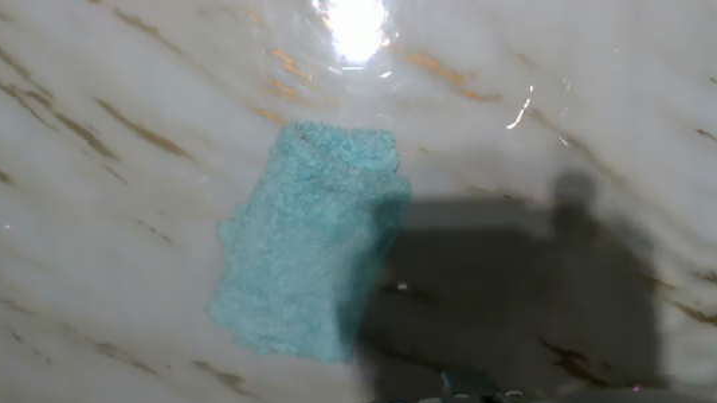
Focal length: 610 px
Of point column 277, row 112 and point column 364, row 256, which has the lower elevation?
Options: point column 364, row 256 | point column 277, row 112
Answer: point column 277, row 112
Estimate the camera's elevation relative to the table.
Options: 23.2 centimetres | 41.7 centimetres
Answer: 41.7 centimetres
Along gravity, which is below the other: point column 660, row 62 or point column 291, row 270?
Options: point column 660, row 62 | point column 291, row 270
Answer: point column 660, row 62
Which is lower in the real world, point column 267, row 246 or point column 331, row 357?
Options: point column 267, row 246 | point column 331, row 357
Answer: point column 331, row 357
